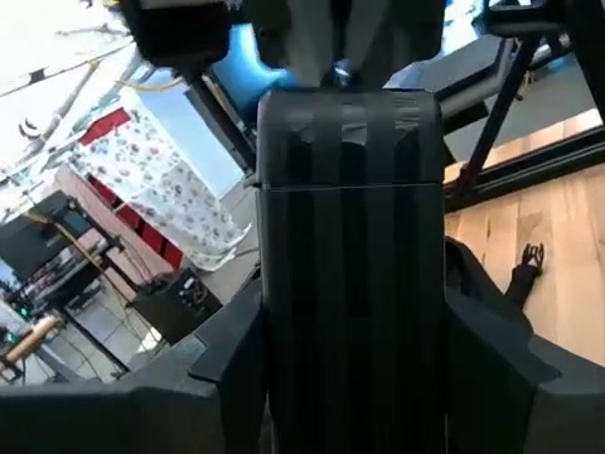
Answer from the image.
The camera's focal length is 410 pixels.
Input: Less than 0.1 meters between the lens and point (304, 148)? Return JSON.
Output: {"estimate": true}
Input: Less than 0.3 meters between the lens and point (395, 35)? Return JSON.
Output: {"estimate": true}
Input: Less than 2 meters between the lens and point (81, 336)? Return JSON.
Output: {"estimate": false}
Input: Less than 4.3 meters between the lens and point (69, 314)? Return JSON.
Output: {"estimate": true}
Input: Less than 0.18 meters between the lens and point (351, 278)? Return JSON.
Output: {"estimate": true}
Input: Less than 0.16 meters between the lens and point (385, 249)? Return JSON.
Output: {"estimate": true}
